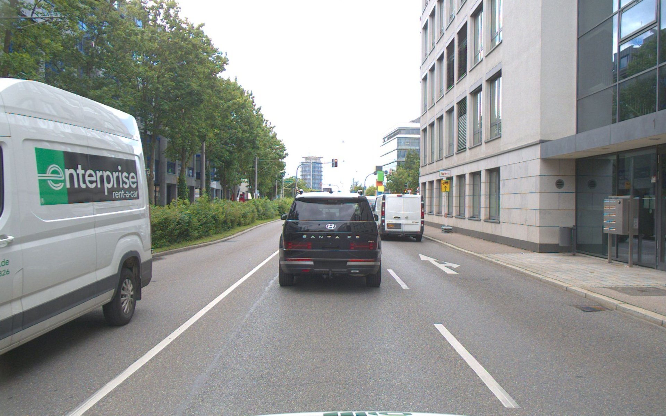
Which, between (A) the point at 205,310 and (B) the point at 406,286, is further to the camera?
(B) the point at 406,286

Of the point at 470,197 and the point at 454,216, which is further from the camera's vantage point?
the point at 454,216

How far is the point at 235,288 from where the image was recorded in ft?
33.7

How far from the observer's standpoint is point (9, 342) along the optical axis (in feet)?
15.4

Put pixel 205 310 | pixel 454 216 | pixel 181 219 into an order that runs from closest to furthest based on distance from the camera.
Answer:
1. pixel 205 310
2. pixel 181 219
3. pixel 454 216

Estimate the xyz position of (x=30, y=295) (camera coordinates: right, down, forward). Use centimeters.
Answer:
(-276, 77, 501)

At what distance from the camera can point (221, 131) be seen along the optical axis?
51454mm

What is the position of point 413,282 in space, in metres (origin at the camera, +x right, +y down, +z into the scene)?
(1.48, 1.48, 11.10)

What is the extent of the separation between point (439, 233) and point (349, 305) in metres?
19.9

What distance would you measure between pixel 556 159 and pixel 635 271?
18.4ft

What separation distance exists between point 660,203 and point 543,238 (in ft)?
14.3

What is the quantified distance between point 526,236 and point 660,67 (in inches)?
277

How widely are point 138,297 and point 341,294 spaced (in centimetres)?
342

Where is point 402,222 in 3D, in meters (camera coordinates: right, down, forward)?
(2.66, 0.72, 23.28)

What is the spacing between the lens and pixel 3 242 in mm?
4330

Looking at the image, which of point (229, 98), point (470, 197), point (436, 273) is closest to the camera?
point (436, 273)

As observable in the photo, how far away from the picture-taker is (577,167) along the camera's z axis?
17.2 m

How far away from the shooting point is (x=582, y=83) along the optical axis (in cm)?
1723

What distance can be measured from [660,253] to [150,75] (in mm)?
26242

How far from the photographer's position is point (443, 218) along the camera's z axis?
32.1m

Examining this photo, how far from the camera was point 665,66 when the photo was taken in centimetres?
1282

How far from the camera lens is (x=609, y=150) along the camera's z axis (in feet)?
47.9
